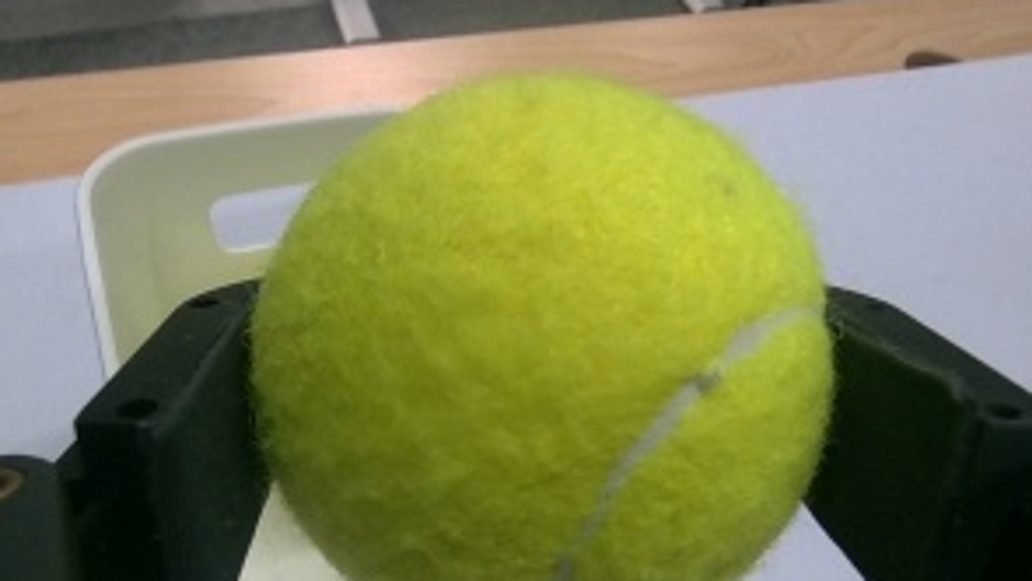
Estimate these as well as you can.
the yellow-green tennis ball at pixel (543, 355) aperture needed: 53 millimetres
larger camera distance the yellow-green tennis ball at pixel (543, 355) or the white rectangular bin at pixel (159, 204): The white rectangular bin
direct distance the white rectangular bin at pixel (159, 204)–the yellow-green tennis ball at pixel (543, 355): 183 millimetres
